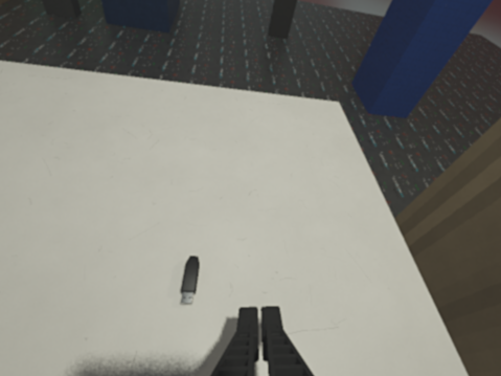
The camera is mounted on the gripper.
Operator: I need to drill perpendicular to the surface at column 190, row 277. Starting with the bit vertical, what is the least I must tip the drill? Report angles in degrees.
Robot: 1 degree
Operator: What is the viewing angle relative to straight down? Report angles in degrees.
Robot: 40 degrees
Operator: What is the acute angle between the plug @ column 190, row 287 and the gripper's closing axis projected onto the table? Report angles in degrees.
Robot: 89 degrees
